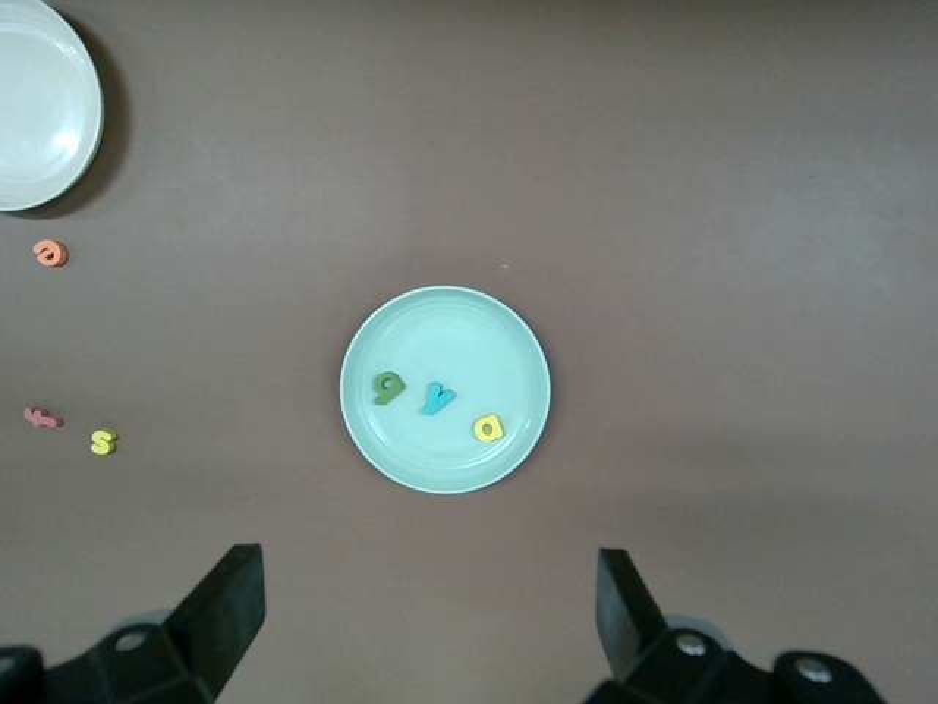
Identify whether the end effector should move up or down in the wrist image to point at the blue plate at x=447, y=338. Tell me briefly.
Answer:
Up, in the camera frame.
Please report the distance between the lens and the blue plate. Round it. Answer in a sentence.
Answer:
The blue plate sits about 55 cm away.
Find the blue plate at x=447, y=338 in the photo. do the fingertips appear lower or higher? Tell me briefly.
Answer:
The fingertips are lower in the photo.
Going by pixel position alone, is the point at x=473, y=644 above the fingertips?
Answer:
No.
